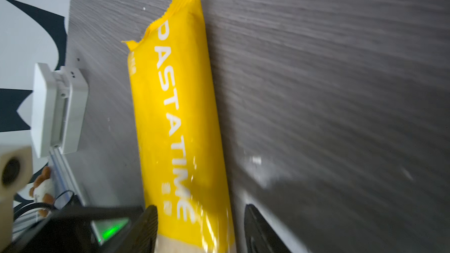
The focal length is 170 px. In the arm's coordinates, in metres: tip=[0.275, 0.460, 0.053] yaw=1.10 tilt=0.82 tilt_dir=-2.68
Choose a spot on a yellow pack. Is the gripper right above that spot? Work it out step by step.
Yellow pack: pixel (185, 185)
Spot straight below the gripper: (211, 204)
Offset right in the picture ~ -0.018 m
Offset up in the picture ~ 0.007 m
Picture right, in the arm's axes = (cos(yaw), sin(yaw)) = (cos(1.10), sin(1.10)) = (0.454, 0.891)
Picture up, in the arm's axes = (-sin(yaw), cos(yaw)) = (-0.891, 0.454)
Move = offset right * picture right + offset up * picture up = -0.018 * (0.454, 0.891) + 0.007 * (-0.891, 0.454) = (-0.014, -0.013) m
Goal = tip + move = (0.275, 0.460) + (-0.014, -0.013) = (0.261, 0.447) m
Distance to move = sqrt((-0.014)**2 + (-0.013)**2) = 0.019 m
Lined up (within 0.02 m)? 0.019 < 0.02, so yes
